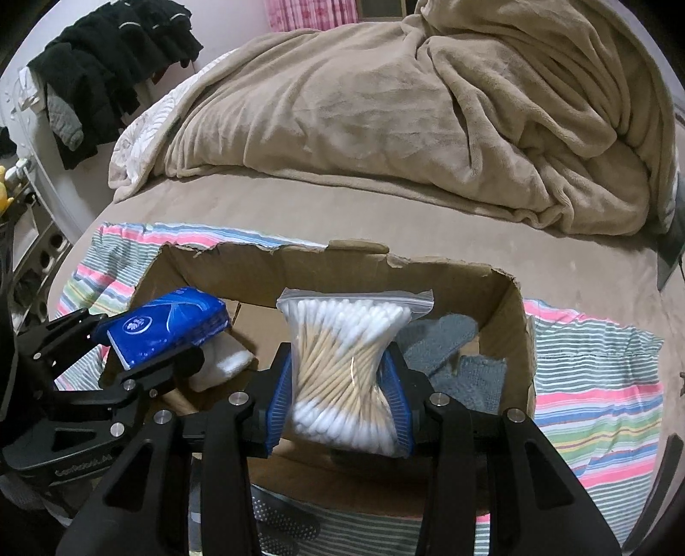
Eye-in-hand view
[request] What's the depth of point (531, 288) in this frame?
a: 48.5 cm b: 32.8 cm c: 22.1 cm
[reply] c
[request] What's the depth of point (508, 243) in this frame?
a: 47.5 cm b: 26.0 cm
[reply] b
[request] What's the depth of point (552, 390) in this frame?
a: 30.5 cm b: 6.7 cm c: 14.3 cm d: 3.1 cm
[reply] c
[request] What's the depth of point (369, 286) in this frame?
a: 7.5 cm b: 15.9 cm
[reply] b
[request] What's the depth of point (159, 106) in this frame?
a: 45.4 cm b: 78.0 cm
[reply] a
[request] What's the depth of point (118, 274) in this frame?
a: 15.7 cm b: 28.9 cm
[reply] b
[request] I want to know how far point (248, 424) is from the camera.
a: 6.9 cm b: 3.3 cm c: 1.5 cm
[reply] a
